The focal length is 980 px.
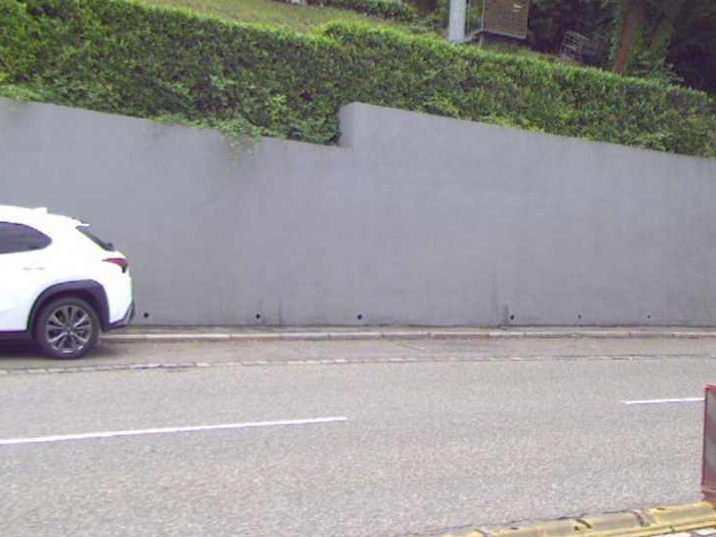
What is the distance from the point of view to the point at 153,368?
10.0 meters

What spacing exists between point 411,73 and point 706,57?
15.5 metres

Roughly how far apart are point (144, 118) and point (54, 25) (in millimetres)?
1721

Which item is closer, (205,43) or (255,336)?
(255,336)

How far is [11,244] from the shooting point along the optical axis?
1014cm

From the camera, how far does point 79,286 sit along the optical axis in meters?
10.8

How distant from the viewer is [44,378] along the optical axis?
9.12 meters

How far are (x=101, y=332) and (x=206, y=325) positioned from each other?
4.72 ft

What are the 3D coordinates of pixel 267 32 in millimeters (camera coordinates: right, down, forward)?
(-1404, -3496, 14940)

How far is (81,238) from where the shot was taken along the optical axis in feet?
35.0

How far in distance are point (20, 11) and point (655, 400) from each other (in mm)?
9442

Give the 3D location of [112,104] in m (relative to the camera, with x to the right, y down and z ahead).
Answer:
(-3.50, -2.24, 13.76)

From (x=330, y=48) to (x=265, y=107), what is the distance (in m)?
1.51

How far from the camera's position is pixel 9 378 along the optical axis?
8.96 meters

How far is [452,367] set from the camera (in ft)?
35.9

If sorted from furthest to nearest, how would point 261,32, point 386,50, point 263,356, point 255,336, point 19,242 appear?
1. point 386,50
2. point 261,32
3. point 255,336
4. point 263,356
5. point 19,242

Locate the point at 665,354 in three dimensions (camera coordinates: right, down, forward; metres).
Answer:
(4.09, 1.09, 13.11)

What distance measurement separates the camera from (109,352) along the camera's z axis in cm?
1060

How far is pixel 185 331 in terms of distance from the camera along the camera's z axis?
1248 centimetres

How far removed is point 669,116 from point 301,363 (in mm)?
10730

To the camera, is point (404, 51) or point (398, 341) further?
point (404, 51)

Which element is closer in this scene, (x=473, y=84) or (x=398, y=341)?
(x=398, y=341)

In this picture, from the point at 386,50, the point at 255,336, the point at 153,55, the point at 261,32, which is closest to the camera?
the point at 255,336
